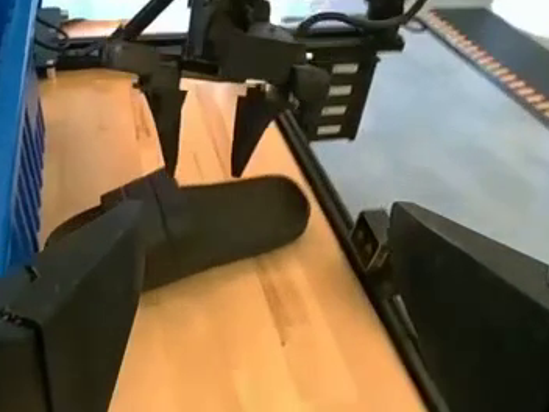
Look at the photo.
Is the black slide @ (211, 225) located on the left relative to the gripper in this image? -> Yes
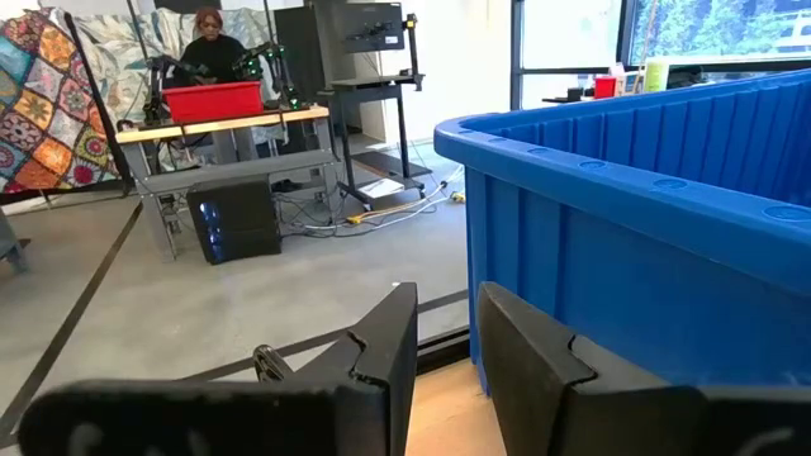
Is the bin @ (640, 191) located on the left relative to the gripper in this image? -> No
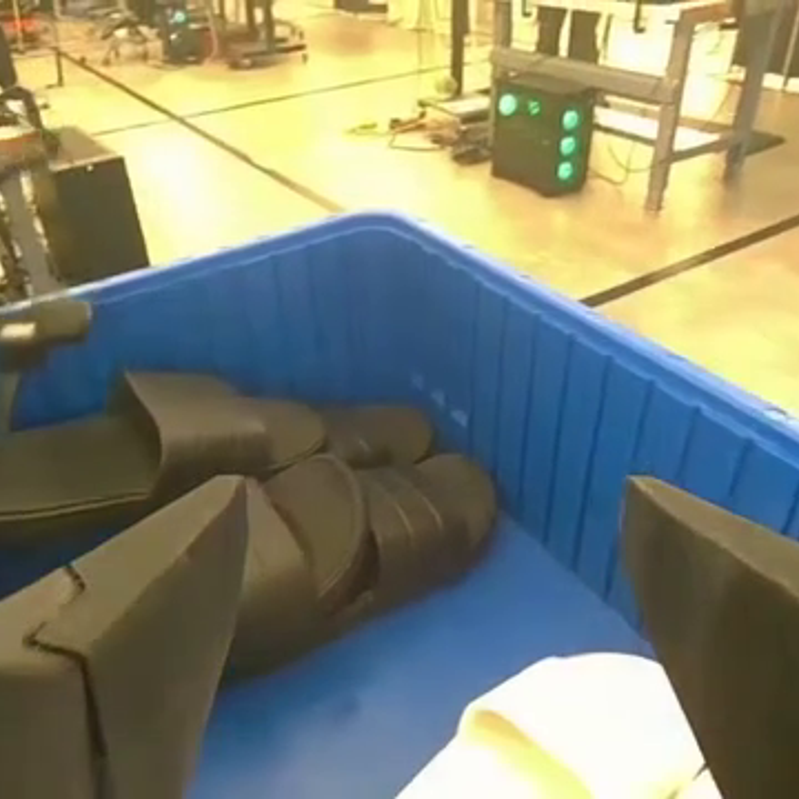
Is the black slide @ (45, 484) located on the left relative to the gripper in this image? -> Yes
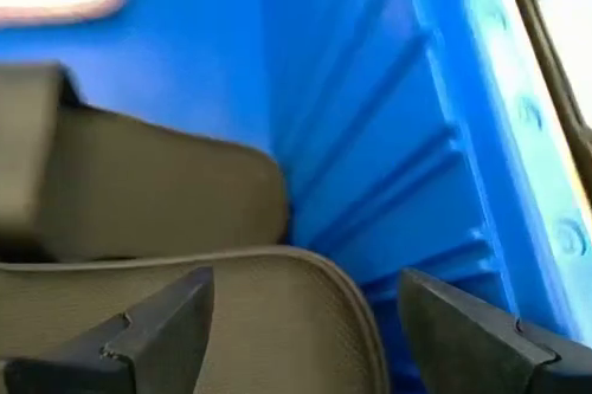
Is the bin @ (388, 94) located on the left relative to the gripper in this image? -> No
